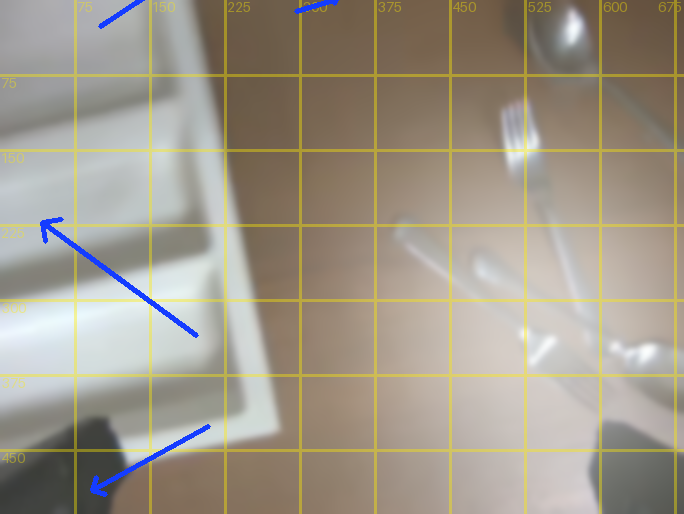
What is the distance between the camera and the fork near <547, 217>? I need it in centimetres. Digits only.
36

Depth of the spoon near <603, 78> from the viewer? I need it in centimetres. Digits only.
37

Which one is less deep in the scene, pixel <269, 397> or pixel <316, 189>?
pixel <269, 397>

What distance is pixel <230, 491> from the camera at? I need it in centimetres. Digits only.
35

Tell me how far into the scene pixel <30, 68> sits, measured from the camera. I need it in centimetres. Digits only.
37

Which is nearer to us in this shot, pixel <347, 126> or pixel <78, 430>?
pixel <78, 430>

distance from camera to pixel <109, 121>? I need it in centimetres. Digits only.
32

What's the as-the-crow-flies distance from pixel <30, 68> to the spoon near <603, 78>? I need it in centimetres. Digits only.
43

